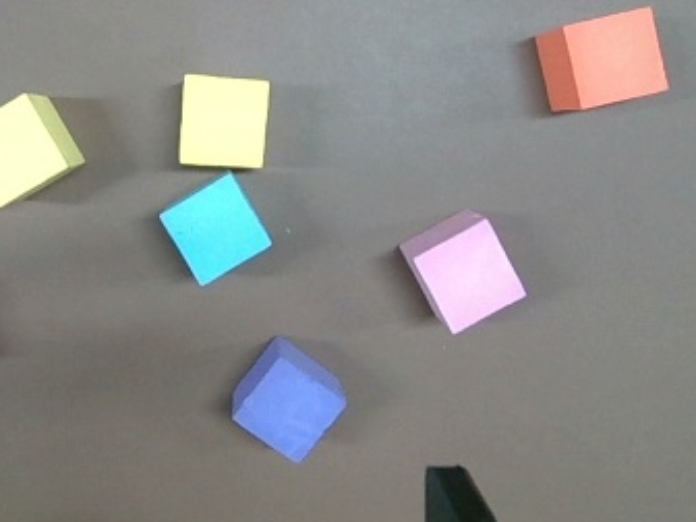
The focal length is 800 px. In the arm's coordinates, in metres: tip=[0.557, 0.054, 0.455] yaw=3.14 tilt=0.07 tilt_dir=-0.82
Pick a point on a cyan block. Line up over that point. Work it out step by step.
Cyan block: at (214, 226)
Going straight down, the gripper lands at: (251, 235)
Error right in the picture ≈ -0.025 m
Error up in the picture ≈ 0.006 m
Picture right, in the arm's axes = (cos(yaw), sin(yaw)) = (cos(3.14), sin(3.14)) = (-1.000, 0.002)
Picture up, in the arm's axes = (-sin(yaw), cos(yaw)) = (-0.002, -1.000)
Move = error right * picture right + error up * picture up = -0.025 * (-1.000, 0.002) + 0.006 * (-0.002, -1.000) = (0.025, -0.006) m
Goal = tip + move = (0.557, 0.054) + (0.025, -0.006) = (0.582, 0.048) m
Length of the move = sqrt(0.025^2 + (-0.006)^2) = 0.026 m
Lined up before the move (within 0.02 m)? 0.026 >= 0.02, so no
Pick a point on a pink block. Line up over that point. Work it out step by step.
Pink block: at (458, 262)
Going straight down, the gripper lands at: (251, 235)
Error right in the picture ≈ 0.145 m
Error up in the picture ≈ -0.021 m
Picture right, in the arm's axes = (cos(yaw), sin(yaw)) = (cos(3.14), sin(3.14)) = (-1.000, 0.002)
Picture up, in the arm's axes = (-sin(yaw), cos(yaw)) = (-0.002, -1.000)
Move = error right * picture right + error up * picture up = 0.145 * (-1.000, 0.002) + (-0.021) * (-0.002, -1.000) = (-0.145, 0.021) m
Goal = tip + move = (0.557, 0.054) + (-0.145, 0.021) = (0.412, 0.075) m
Length of the move = sqrt((-0.145)^2 + 0.021^2) = 0.147 m
Lined up before the move (within 0.02 m)? 0.147 >= 0.02, so no
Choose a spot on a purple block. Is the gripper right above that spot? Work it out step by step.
Purple block: at (288, 400)
Going straight down, the gripper lands at: (251, 235)
Error right in the picture ≈ 0.025 m
Error up in the picture ≈ -0.120 m
Picture right, in the arm's axes = (cos(yaw), sin(yaw)) = (cos(3.14), sin(3.14)) = (-1.000, 0.002)
Picture up, in the arm's axes = (-sin(yaw), cos(yaw)) = (-0.002, -1.000)
Move = error right * picture right + error up * picture up = 0.025 * (-1.000, 0.002) + (-0.120) * (-0.002, -1.000) = (-0.025, 0.120) m
Goal = tip + move = (0.557, 0.054) + (-0.025, 0.120) = (0.532, 0.174) m
Length of the move = sqrt((-0.025)^2 + 0.120^2) = 0.123 m
Lined up (within 0.02 m)? 0.123 >= 0.02, so no
